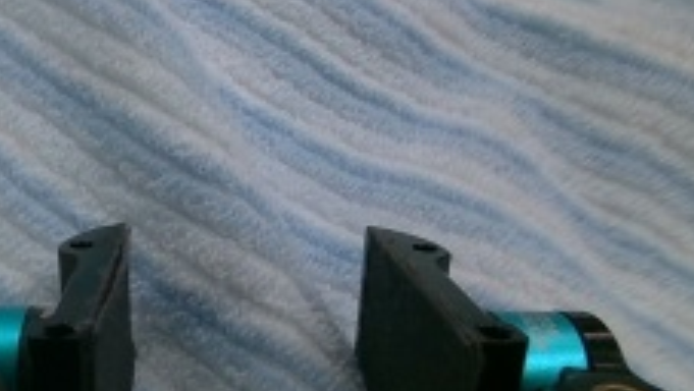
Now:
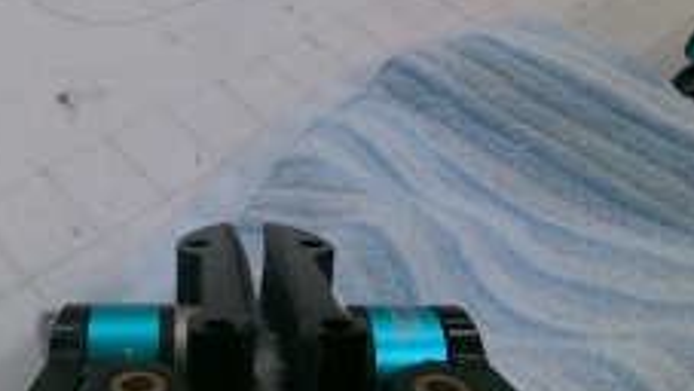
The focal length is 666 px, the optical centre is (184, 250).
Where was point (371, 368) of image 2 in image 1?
on the gripper
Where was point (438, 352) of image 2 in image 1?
on the gripper
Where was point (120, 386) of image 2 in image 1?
on the gripper
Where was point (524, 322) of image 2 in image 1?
out of view
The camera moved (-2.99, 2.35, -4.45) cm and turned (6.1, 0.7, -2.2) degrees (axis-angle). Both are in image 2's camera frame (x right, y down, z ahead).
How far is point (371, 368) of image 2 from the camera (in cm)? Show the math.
In image 1: it moves with the camera, so can't triangulate
Depth ~ 8.0 cm
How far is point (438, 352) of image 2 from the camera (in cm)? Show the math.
In image 1: it moves with the camera, so can't triangulate
Depth ~ 8.0 cm
